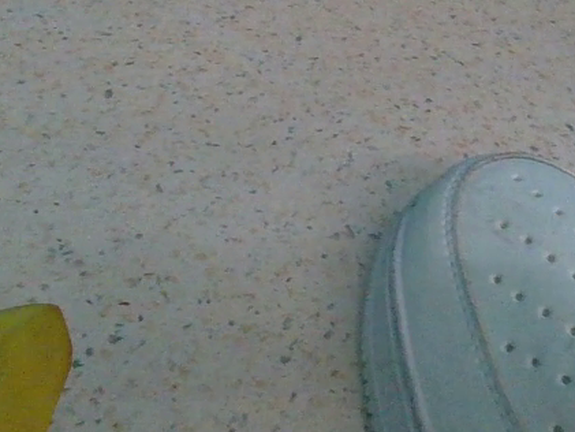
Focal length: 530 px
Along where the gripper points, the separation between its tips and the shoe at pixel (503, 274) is 37 mm.
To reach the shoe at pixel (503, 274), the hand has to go right.
